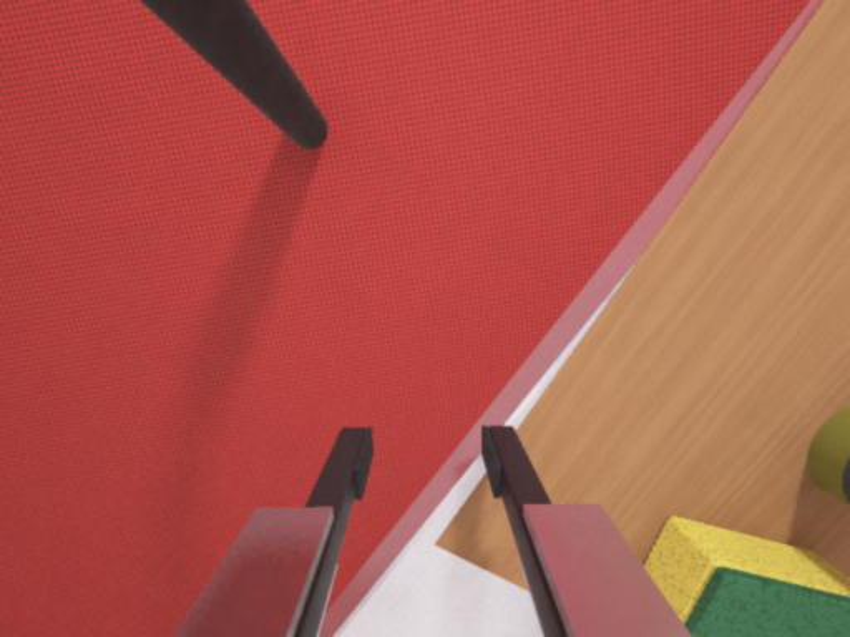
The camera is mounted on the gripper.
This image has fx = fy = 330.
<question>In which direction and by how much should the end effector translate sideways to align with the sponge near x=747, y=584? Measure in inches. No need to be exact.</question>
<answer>6 inches right</answer>
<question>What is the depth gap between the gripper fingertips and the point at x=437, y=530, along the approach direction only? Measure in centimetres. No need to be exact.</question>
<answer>About 2 centimetres</answer>
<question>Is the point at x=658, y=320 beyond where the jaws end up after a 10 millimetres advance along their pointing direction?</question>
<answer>Yes</answer>
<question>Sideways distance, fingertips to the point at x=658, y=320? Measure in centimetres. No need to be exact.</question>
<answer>11 centimetres right</answer>
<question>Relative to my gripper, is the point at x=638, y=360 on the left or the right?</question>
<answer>Right</answer>
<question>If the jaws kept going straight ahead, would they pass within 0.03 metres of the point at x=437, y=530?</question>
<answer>No</answer>
